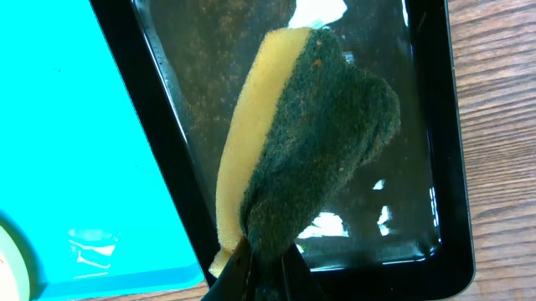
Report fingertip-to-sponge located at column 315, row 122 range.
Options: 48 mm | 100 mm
48 mm
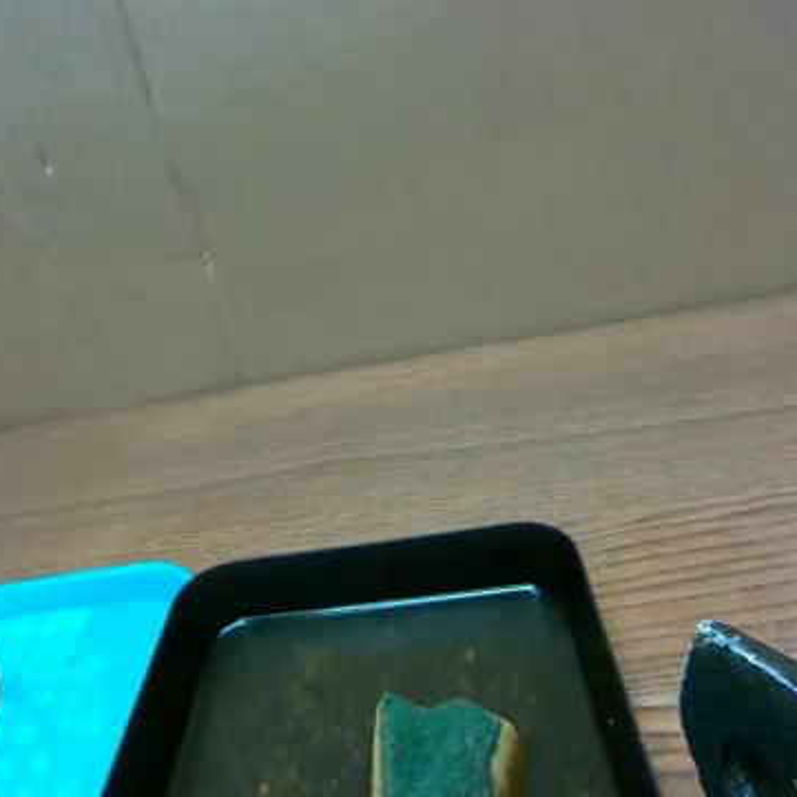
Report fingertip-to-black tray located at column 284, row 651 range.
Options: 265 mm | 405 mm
265 mm
